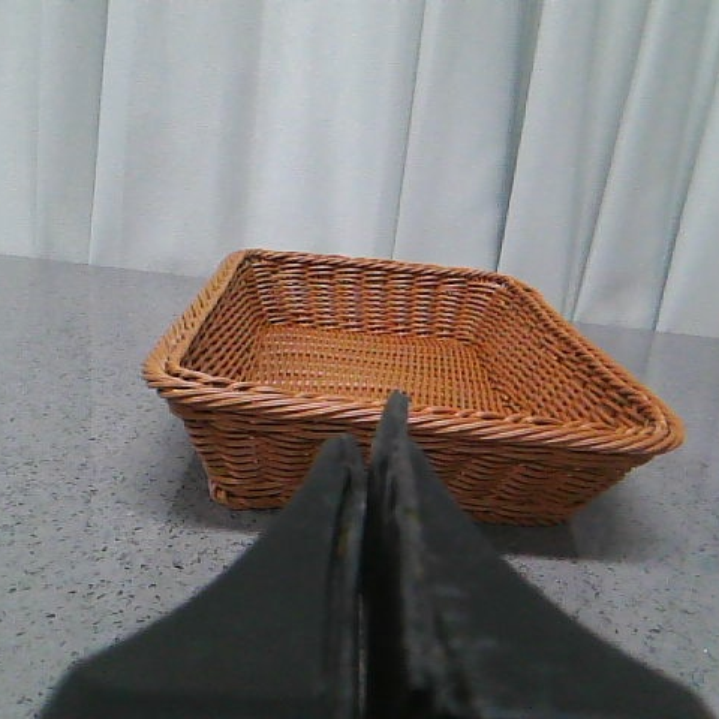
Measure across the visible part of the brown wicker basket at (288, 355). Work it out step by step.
Real span ≈ 24.2 cm
Edge pixels: (144, 372), (662, 403)
Span in the image = sqrt((662 - 144)^2 + (403 - 372)^2) = 519 px
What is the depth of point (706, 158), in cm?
78.4
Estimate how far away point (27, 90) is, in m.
0.73
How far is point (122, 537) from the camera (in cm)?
30.6
